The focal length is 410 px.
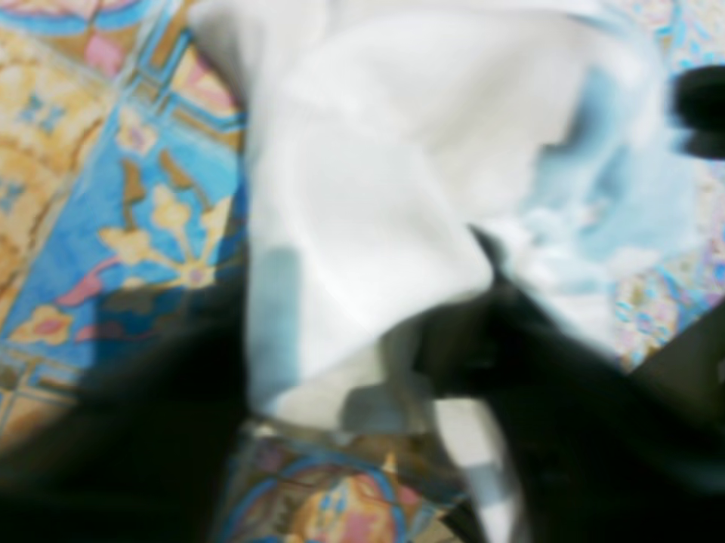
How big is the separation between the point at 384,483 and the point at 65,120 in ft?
0.617

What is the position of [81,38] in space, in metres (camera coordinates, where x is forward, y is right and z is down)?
(0.139, -0.093, -0.077)

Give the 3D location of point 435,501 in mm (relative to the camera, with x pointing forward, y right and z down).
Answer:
(196, 36, 112)

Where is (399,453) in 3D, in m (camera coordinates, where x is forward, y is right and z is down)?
(0.189, 0.017, 0.085)

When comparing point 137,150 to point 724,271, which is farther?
point 724,271

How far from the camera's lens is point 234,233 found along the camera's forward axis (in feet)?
0.524

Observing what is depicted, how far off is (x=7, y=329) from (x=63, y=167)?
0.177 ft

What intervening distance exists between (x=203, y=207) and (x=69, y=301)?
0.053 m

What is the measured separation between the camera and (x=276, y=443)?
0.168 m

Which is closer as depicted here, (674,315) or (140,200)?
(140,200)

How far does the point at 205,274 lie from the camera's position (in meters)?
0.156

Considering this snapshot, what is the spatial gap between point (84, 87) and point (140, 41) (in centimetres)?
2.5

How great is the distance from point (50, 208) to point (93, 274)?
0.024m

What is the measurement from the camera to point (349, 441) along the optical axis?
18.0cm

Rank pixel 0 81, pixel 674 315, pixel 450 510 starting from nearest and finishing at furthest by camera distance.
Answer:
pixel 0 81
pixel 450 510
pixel 674 315

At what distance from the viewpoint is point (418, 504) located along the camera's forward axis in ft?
0.633

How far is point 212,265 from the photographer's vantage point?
0.156 meters

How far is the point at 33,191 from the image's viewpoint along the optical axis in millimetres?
134

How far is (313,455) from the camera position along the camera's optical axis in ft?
0.570

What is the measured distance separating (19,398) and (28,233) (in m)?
0.052

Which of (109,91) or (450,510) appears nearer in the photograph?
(109,91)

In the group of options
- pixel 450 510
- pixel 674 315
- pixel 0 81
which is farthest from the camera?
pixel 674 315

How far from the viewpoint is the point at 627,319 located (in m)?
0.261
